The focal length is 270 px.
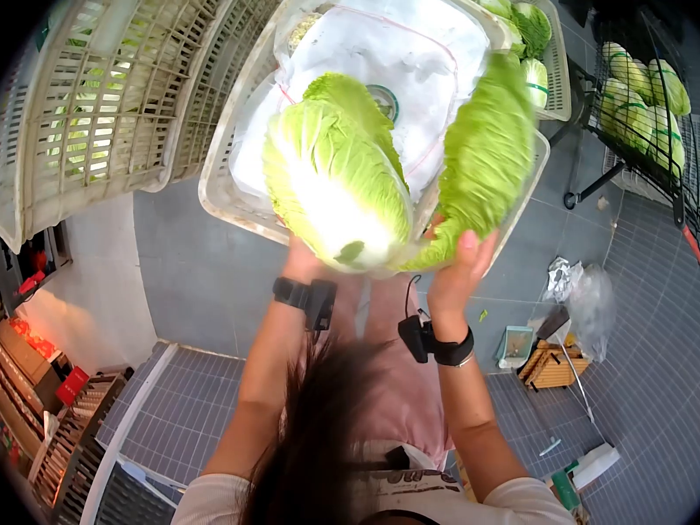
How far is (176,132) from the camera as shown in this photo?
389 millimetres

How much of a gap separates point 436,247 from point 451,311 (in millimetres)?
84

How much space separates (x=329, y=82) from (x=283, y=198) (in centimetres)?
18.2

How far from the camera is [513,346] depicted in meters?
1.564

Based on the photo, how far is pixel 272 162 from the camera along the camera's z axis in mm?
266

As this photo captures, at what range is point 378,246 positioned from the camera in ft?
0.885

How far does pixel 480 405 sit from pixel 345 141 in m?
0.372

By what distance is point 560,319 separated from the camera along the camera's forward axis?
1.349 meters

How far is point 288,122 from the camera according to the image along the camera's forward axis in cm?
24.2

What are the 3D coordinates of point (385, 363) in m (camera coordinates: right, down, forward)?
(0.069, 0.199, 0.503)

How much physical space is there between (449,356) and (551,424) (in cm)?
177.6

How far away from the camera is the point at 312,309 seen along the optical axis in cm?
35.4

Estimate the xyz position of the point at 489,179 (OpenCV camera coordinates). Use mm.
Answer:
(100, -60, 169)

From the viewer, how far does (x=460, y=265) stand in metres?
0.232

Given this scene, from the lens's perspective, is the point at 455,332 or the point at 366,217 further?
the point at 455,332

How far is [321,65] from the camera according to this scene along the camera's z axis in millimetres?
382

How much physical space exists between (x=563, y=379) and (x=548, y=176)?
152.7cm

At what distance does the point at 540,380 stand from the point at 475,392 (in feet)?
6.051

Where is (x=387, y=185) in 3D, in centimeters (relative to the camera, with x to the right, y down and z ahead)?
(3.5, -7.5, 25.2)

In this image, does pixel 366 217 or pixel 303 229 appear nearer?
pixel 366 217
